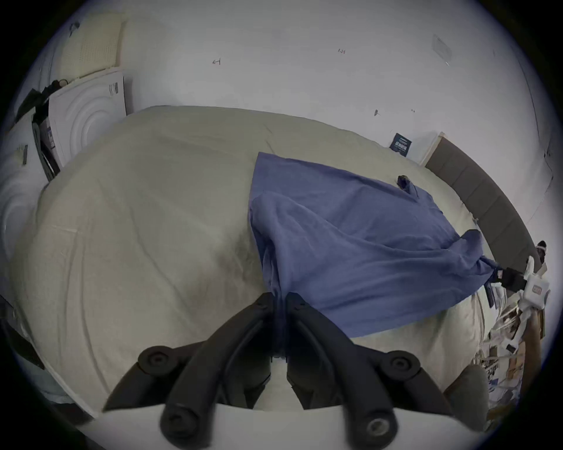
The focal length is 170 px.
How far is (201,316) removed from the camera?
0.146 metres

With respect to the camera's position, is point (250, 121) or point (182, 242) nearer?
point (182, 242)

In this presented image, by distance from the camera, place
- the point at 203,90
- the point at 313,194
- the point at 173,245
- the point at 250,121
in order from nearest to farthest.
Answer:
1. the point at 173,245
2. the point at 313,194
3. the point at 250,121
4. the point at 203,90

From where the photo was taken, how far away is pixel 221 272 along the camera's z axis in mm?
182

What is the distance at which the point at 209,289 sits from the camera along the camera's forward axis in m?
0.166

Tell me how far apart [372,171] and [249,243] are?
1.529ft

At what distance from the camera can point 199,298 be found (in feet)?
0.515

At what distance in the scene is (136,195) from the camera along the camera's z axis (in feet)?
0.713

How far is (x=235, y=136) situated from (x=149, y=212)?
324mm

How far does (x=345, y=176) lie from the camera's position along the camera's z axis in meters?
0.339

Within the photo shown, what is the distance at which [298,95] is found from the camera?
0.734 m

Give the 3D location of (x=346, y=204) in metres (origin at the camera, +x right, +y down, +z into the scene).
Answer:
(0.115, -0.038, 0.279)

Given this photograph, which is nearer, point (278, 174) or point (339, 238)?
point (339, 238)

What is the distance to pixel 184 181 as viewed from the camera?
260 millimetres

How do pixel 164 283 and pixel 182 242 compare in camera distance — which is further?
pixel 182 242

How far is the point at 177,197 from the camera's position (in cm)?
23.4

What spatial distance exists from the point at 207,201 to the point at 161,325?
185mm

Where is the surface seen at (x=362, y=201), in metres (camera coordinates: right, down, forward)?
(0.156, -0.048, 0.296)

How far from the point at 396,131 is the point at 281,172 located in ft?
3.611

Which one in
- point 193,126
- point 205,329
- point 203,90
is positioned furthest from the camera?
point 203,90

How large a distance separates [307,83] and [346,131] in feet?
1.162

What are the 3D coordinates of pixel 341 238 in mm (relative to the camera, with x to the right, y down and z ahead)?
(80, 17, 213)

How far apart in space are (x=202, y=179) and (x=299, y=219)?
191 mm
